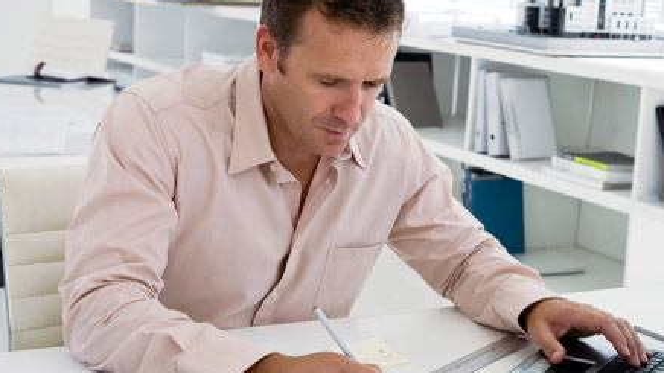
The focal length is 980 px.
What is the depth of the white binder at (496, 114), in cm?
278.5
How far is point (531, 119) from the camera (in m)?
2.773
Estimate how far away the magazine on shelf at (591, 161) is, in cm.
253.5
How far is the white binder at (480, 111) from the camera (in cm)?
284.0
